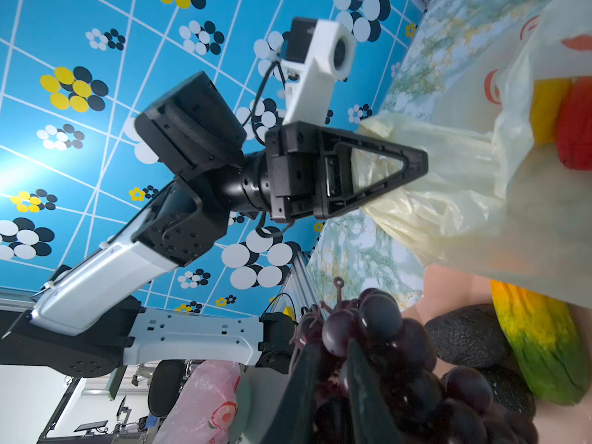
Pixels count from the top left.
Give me the depth of the orange-yellow-green oblong fruit @ (x=542, y=346). (in metres)
approx. 0.166 meters
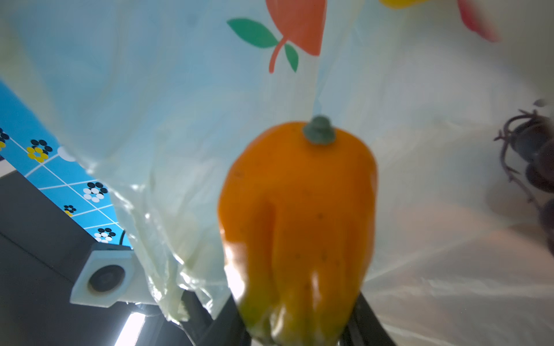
Give me the depth of the point at (x=87, y=272). (in metres)
approx. 0.149 meters
